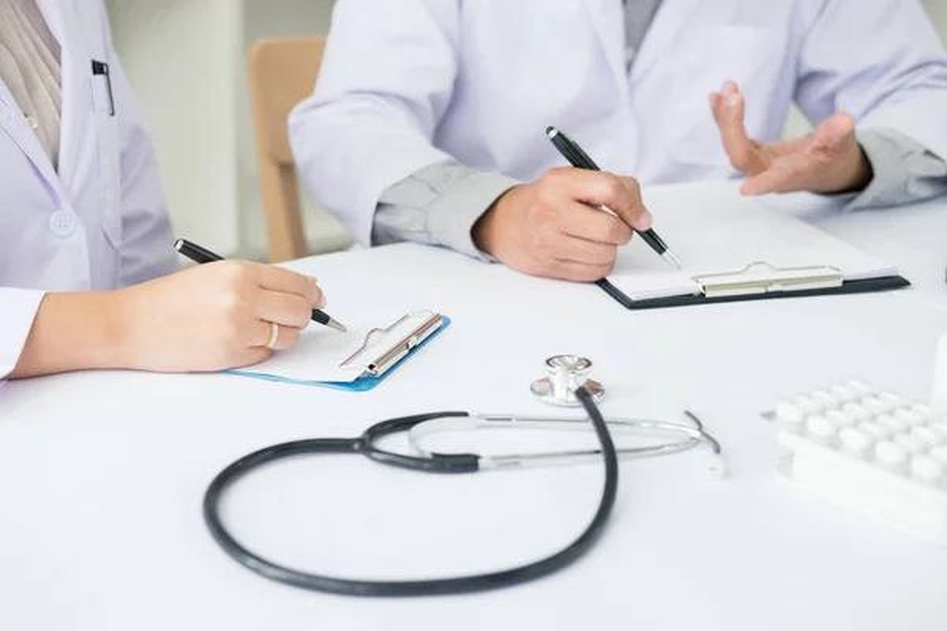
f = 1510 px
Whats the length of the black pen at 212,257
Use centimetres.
13.3 centimetres
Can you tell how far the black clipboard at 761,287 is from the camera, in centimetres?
111.4 centimetres
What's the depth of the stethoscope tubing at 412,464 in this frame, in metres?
0.856 metres
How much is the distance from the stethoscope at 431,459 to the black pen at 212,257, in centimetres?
26.9 centimetres
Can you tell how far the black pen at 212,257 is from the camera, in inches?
40.9 inches
